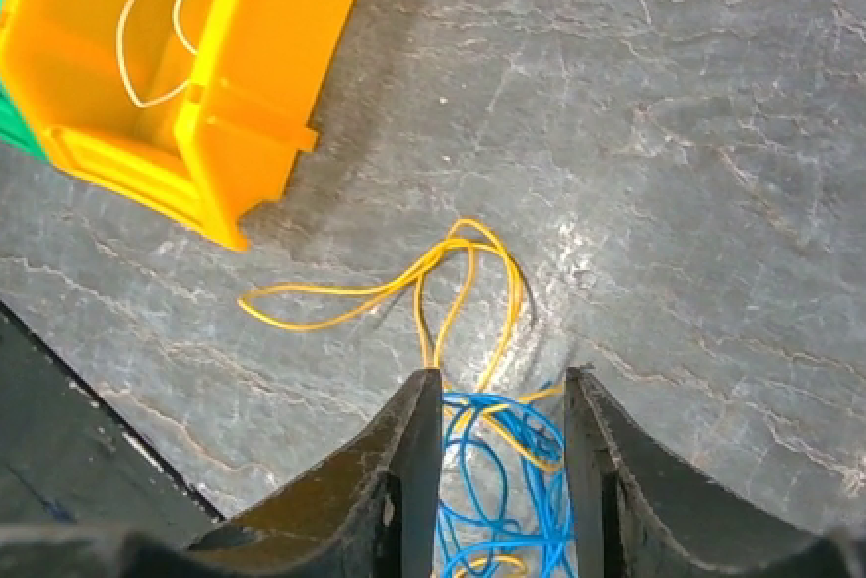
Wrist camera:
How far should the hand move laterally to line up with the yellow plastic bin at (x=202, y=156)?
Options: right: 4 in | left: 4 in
left: 4 in
